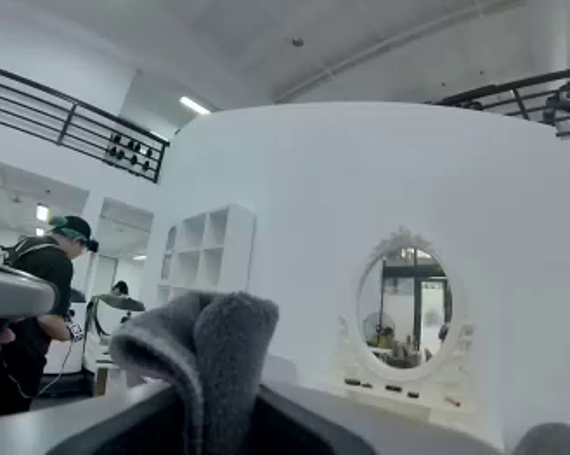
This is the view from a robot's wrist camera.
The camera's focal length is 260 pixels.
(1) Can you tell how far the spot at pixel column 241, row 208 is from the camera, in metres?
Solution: Around 1.97 metres
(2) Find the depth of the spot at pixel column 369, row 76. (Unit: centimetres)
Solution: Around 464 centimetres
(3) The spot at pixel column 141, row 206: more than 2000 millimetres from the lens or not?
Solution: Yep
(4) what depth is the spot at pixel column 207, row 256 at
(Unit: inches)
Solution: Around 76 inches
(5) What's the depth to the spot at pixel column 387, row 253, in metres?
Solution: Around 1.32 metres
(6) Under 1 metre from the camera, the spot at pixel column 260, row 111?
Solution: Nope
